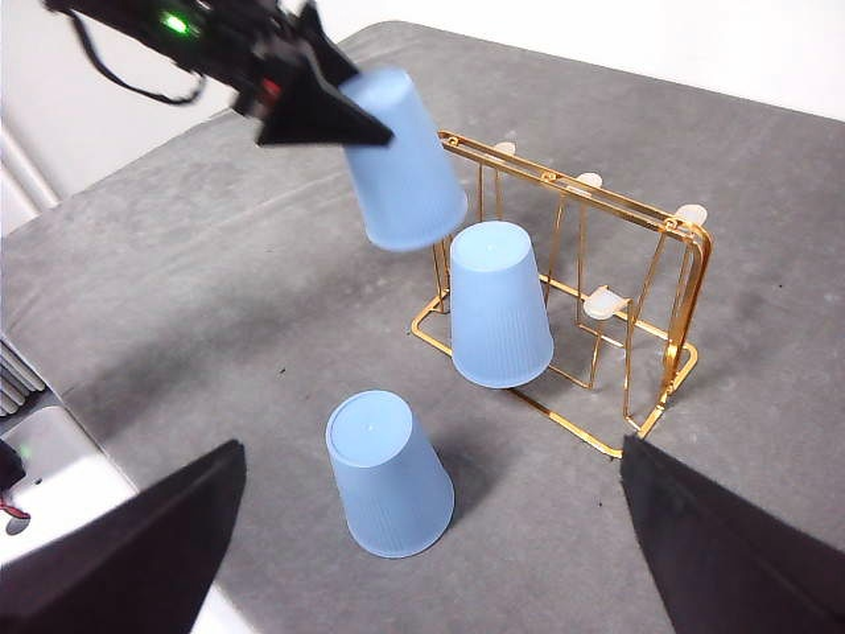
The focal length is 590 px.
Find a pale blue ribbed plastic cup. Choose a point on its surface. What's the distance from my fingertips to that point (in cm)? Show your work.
Where the fingertips would meet: at (437, 458), depth ≈ 12.3 cm
Pale blue ribbed plastic cup: at (394, 485), depth ≈ 36.7 cm
Forward = object depth − fingertip depth = 36.7 − 12.3 = 24.4 cm
Right of the fingertips ≈ -2.5 cm
Down from the fingertips ≈ 7.5 cm
Straight-line distance = √(forward² + right² + down²) = √(24.4² + (-2.5)² + 7.5²) = 25.6 cm
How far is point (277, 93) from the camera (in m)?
0.341
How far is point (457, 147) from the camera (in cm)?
45.0
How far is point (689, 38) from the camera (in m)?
0.745
